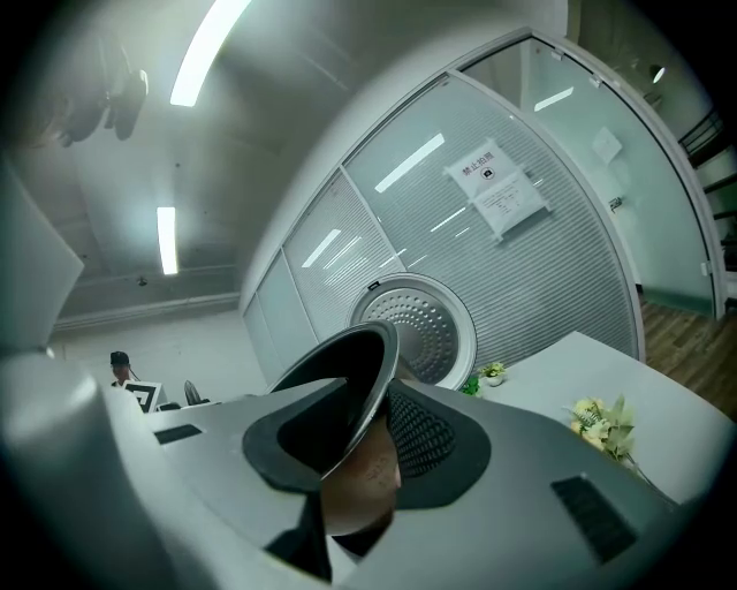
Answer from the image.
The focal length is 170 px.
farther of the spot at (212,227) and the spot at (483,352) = The spot at (212,227)
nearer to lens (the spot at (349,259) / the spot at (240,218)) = The spot at (349,259)
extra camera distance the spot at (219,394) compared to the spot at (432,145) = 4.6 feet
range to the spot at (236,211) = 7.2 feet
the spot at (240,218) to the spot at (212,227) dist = 1.6 feet
